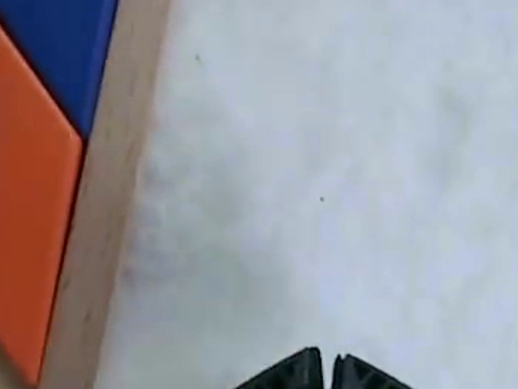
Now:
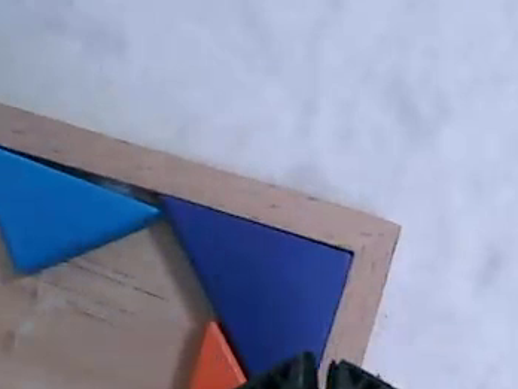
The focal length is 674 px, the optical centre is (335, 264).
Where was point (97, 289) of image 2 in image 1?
out of view
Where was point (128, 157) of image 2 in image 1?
out of view
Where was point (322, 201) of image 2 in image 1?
out of view
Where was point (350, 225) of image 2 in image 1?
out of view
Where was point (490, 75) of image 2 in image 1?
out of view
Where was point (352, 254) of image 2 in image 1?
out of view
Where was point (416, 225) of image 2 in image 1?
out of view
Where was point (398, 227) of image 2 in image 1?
out of view
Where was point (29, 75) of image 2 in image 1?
out of view
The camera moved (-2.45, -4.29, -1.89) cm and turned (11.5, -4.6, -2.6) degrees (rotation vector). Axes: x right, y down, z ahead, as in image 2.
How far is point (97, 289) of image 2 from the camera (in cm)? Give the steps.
Match in image 1: out of view, so can't triangulate
Depth ≈ 16.0 cm
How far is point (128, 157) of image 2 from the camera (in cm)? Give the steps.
Match in image 1: out of view, so can't triangulate
Depth ≈ 15.9 cm
